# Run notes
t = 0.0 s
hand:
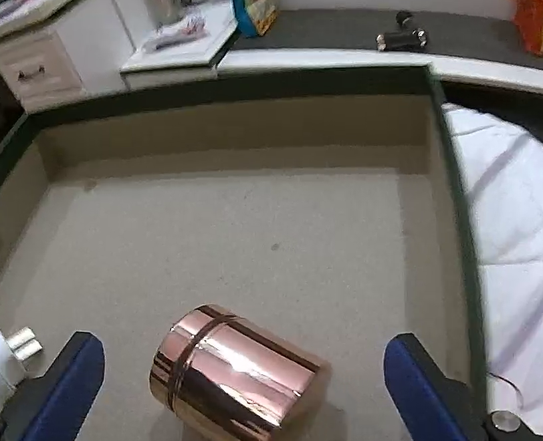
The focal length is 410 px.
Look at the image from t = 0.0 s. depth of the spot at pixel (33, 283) about 8.8 inches
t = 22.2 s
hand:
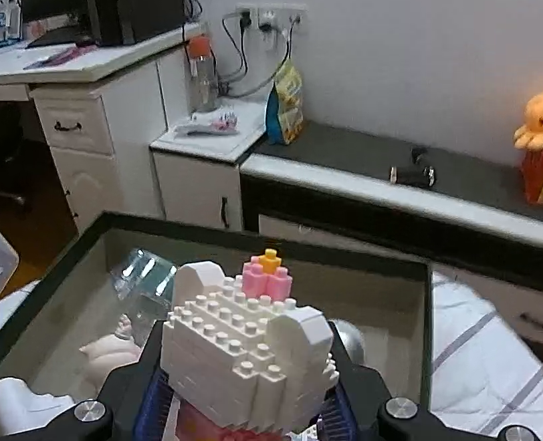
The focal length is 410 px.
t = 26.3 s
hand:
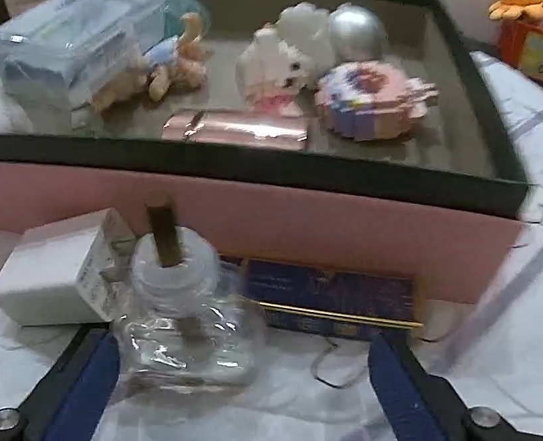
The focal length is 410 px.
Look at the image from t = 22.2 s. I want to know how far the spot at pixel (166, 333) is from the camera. about 3.5 inches
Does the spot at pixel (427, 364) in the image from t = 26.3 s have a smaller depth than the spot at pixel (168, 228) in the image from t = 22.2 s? yep
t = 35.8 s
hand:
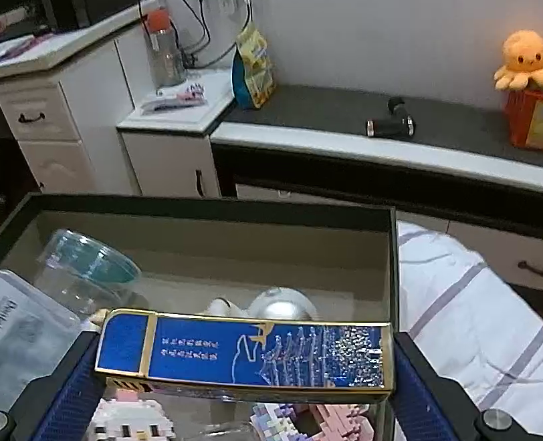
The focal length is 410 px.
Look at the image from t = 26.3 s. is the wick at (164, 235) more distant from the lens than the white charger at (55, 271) nope
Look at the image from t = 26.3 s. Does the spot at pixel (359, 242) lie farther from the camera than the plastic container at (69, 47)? nope
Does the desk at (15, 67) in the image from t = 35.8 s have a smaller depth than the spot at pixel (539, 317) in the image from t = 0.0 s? nope
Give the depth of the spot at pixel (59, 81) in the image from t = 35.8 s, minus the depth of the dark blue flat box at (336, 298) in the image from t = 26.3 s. 29.7 inches
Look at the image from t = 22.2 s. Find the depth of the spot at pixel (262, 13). about 47.3 inches
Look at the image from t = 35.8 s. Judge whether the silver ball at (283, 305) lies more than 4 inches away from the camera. yep
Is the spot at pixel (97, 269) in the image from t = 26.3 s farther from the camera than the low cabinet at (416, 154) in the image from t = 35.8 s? nope
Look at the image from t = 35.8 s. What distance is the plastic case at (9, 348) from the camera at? about 6.6 inches
